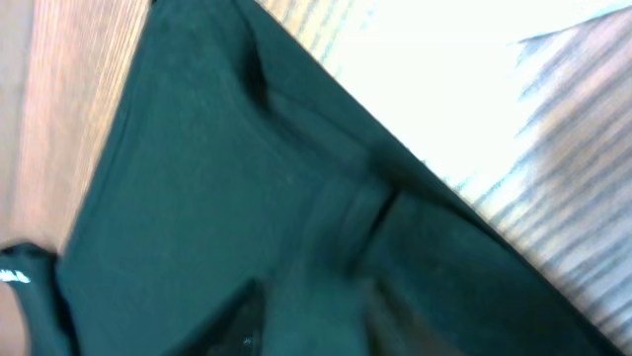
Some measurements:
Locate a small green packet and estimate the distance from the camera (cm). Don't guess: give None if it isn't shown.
None
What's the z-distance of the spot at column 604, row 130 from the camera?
10.8 cm
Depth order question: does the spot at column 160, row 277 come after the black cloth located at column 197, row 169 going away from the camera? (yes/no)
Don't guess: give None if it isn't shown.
yes
